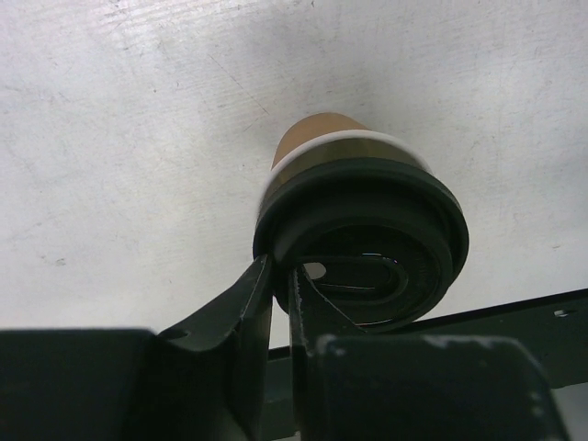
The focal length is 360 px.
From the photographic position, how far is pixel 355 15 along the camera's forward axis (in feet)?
0.678

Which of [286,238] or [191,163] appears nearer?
[286,238]

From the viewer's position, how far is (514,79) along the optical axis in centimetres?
23.0

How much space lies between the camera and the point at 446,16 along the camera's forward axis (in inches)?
8.26

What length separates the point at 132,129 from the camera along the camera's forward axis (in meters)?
0.231

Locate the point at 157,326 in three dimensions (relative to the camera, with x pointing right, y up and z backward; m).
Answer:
(-0.120, -0.091, -0.320)

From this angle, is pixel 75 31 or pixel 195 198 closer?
pixel 75 31

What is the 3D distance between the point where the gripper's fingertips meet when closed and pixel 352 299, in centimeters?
3.7

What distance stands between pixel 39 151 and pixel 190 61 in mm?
118

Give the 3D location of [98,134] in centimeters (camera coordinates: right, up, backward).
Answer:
(-12.5, 5.8, -23.2)

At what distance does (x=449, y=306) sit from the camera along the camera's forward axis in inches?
13.06

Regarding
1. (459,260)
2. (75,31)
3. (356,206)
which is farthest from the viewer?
(75,31)

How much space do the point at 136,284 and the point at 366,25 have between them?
253 millimetres

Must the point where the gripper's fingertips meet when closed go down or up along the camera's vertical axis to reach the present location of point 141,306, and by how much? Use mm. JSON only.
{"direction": "down", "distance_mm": 53}

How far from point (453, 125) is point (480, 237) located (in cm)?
10.3

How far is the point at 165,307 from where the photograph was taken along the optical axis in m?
0.309

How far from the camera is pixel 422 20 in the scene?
210 mm

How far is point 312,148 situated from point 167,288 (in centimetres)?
20.5

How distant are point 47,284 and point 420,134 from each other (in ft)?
1.013

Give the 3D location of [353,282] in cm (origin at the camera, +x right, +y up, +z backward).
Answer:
(2.7, -2.5, -15.8)

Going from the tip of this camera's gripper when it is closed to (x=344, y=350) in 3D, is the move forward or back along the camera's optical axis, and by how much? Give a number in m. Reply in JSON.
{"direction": "back", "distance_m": 0.117}

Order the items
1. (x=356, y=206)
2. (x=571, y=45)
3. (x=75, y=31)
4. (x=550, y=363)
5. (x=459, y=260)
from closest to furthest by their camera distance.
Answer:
(x=356, y=206), (x=459, y=260), (x=75, y=31), (x=571, y=45), (x=550, y=363)

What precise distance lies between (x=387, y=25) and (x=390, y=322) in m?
0.168

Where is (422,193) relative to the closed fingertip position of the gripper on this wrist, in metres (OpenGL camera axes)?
(0.053, 0.029, 0.015)

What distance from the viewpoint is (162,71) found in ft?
0.705

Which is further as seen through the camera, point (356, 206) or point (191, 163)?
point (191, 163)

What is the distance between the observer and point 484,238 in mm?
294
